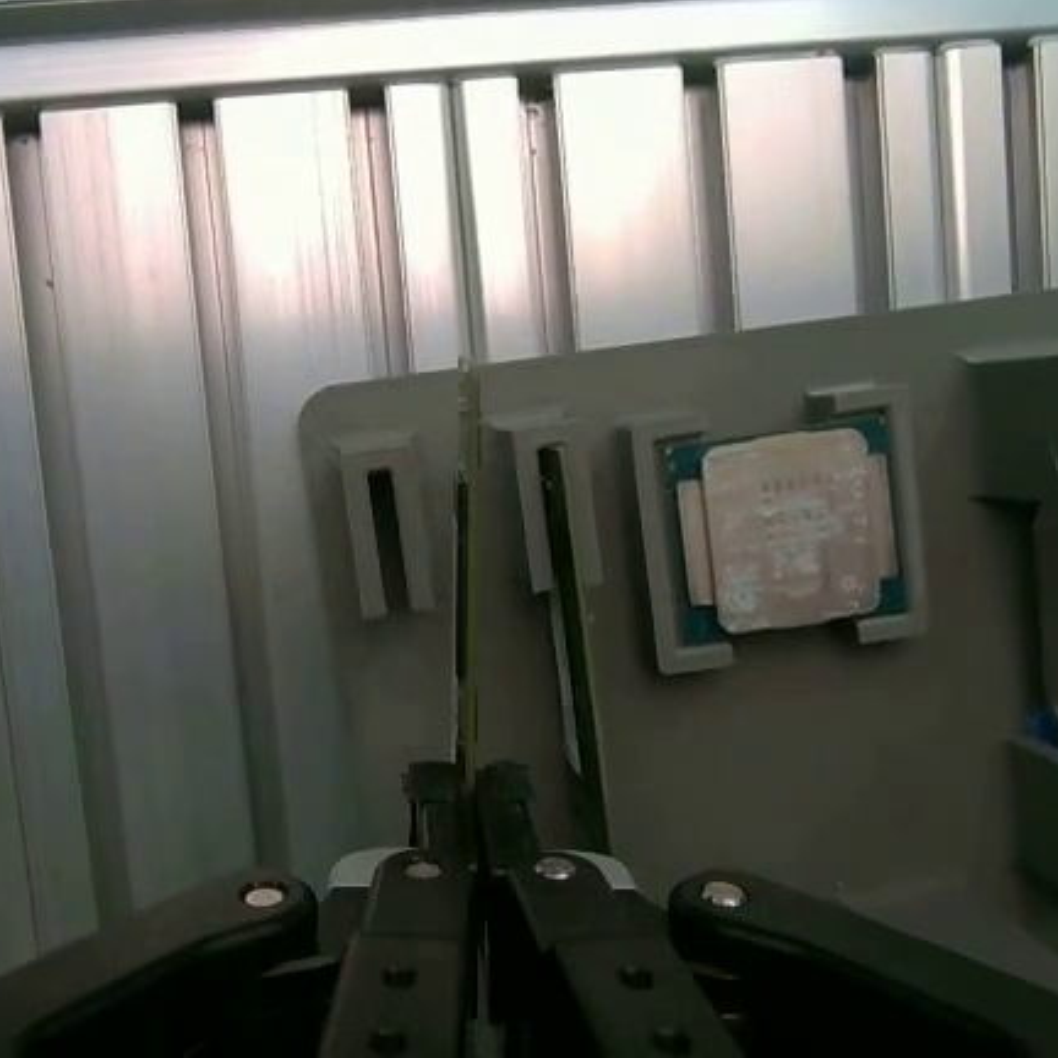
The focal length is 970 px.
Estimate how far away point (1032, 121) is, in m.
0.238
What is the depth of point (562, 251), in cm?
23.2
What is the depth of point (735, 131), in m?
0.232
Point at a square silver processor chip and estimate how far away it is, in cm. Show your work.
Position in the image: (787, 520)
Edge pixels: (685, 542), (890, 519)
Span in the image = √((890 − 685)² + (542 − 519)²) = 206 px
Actual span ≈ 4.7 cm
Distance from the camera = focal length × actual span ÷ span in the image = 970 × 4.7 ÷ 206 = 22.1 cm
